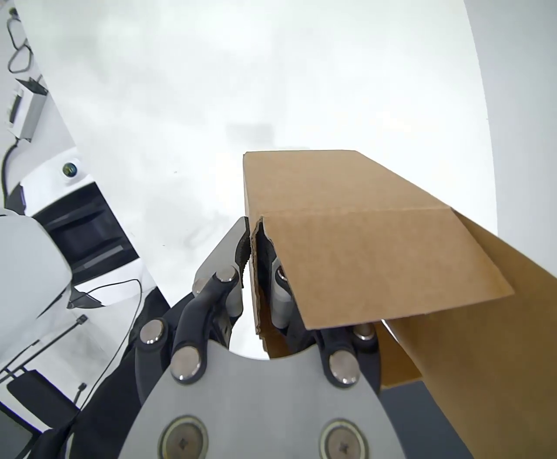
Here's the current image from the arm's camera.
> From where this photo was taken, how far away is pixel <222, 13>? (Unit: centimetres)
Maybe 25.5 centimetres.
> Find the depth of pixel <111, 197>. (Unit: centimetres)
Estimated at 33.6 centimetres.
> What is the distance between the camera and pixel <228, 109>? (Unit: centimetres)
It's roughly 29.2 centimetres from the lens.
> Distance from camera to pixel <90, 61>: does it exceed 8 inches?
yep
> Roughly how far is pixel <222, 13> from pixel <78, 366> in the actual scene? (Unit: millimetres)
Just about 2036 millimetres.
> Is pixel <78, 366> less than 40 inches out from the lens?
nope
